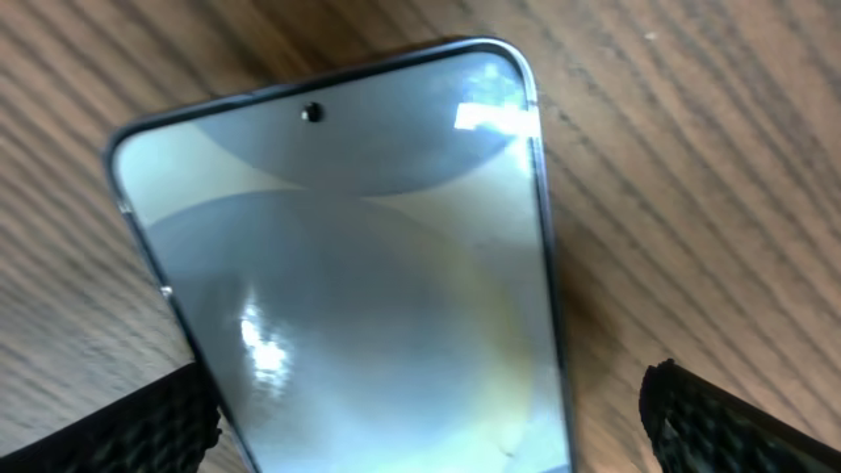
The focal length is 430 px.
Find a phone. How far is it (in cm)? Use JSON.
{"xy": [334, 201], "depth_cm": 8.5}
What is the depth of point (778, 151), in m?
0.10
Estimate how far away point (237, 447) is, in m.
0.10
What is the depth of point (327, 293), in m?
0.09
